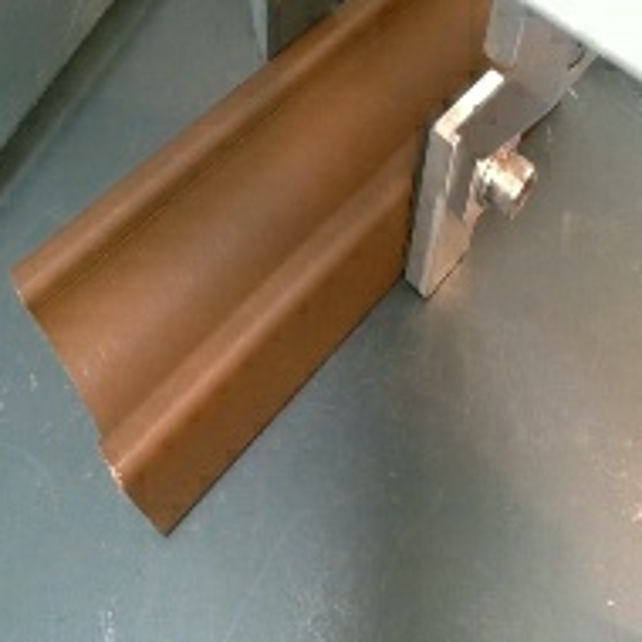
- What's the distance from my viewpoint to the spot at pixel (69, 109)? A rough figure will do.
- 18 cm
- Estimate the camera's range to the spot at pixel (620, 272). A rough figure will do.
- 14 cm
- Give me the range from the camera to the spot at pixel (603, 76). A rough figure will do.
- 17 cm
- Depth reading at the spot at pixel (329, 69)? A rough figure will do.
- 15 cm
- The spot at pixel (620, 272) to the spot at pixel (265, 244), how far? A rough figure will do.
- 9 cm
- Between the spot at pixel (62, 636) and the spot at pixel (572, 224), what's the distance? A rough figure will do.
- 14 cm
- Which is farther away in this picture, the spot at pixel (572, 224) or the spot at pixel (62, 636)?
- The spot at pixel (572, 224)
